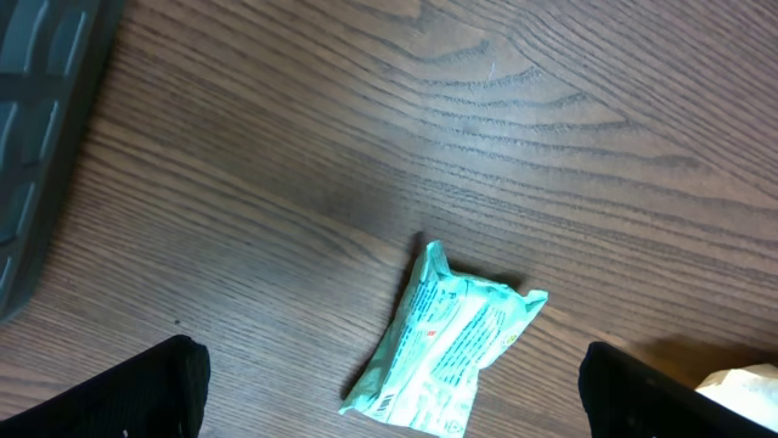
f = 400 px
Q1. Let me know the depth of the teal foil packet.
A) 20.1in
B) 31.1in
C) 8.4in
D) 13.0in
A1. C

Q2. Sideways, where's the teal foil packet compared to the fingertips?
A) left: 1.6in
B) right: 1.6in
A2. B

